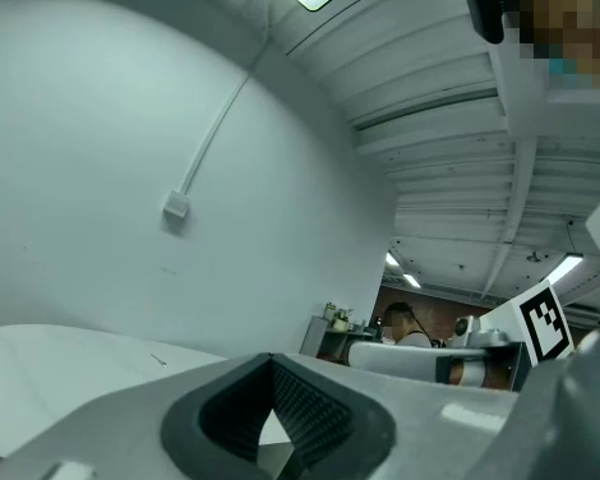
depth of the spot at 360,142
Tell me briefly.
About 1.49m.
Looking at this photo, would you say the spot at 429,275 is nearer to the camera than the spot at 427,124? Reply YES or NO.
NO
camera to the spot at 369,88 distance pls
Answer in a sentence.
The spot at 369,88 sits about 1.14m away.
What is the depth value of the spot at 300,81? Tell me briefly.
Approximately 1.10m.
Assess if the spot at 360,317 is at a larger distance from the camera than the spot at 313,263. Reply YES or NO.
YES
